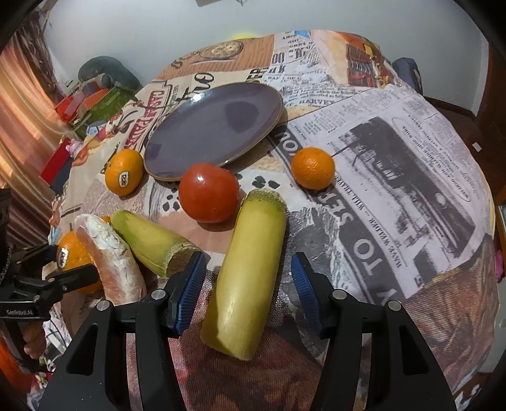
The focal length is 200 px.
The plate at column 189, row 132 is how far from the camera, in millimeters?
I'd estimate 247 mm.
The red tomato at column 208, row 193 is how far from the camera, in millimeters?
I'd estimate 135 mm.
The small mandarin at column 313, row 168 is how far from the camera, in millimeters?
I'd estimate 143 mm.
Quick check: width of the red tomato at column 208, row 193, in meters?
Just about 0.05 m.
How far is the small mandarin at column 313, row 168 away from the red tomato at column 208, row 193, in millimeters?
They're about 81 mm apart.
